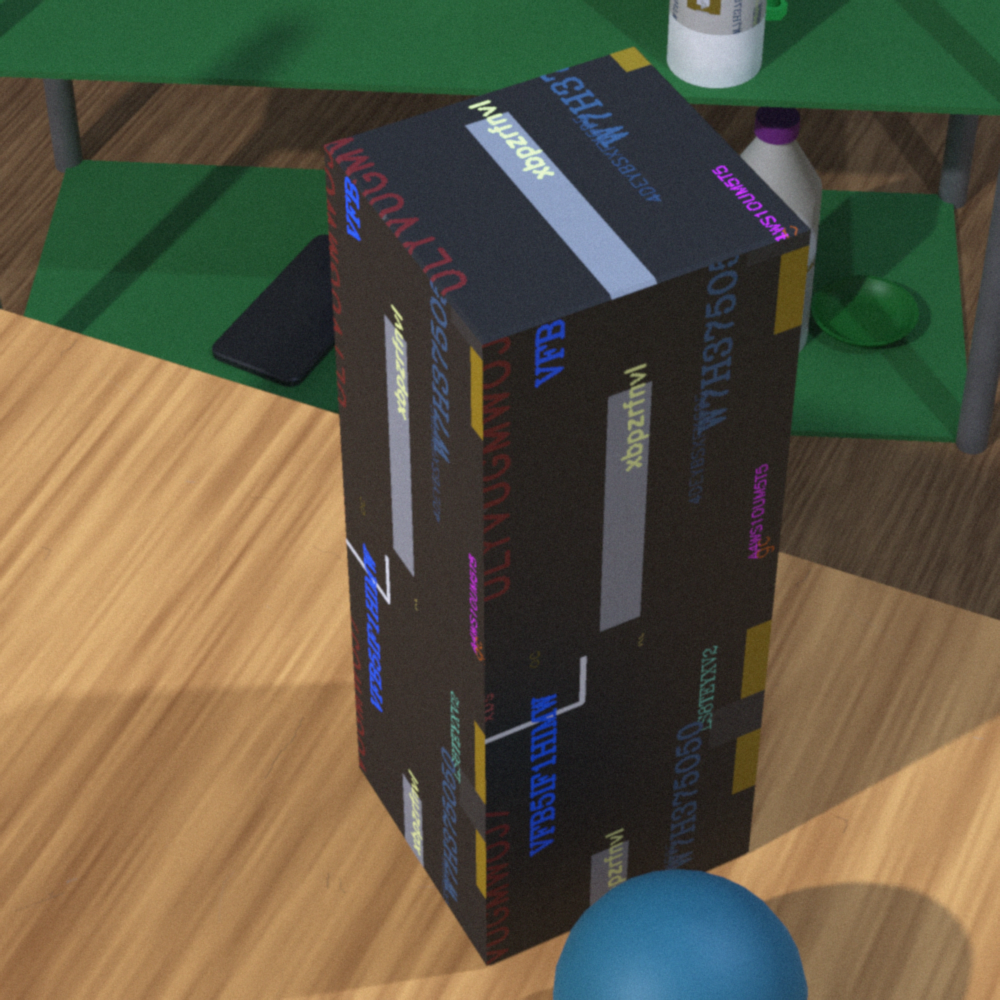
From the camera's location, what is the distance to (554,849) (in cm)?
63.8

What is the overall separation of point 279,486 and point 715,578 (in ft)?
0.672

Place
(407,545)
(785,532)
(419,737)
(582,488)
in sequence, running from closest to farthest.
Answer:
(582,488), (407,545), (419,737), (785,532)

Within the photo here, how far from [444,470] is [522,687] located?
0.189ft

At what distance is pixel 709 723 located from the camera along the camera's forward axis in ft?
2.085

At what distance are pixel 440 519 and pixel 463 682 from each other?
0.043 m

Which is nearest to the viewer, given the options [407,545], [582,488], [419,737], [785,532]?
[582,488]

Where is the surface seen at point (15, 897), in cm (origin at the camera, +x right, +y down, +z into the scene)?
(-11.8, 9.7, 67.1)

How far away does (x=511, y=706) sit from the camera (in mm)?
595

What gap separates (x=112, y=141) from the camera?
216.1cm

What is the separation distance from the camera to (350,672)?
0.723 meters

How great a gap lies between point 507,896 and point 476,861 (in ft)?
0.044

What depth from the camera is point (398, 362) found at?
56.5 cm

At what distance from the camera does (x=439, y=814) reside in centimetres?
64.8

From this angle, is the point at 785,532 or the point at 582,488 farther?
the point at 785,532

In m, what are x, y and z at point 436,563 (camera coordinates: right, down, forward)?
(-0.013, 0.013, 0.587)

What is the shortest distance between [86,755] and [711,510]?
201mm

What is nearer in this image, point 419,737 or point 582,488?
point 582,488

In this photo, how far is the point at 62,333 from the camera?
819 mm

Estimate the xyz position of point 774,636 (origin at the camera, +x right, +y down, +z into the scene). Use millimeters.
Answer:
(73, 36, 732)

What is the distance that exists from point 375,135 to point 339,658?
0.662ft

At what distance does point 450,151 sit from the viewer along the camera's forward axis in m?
0.559

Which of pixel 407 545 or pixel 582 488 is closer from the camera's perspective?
pixel 582 488
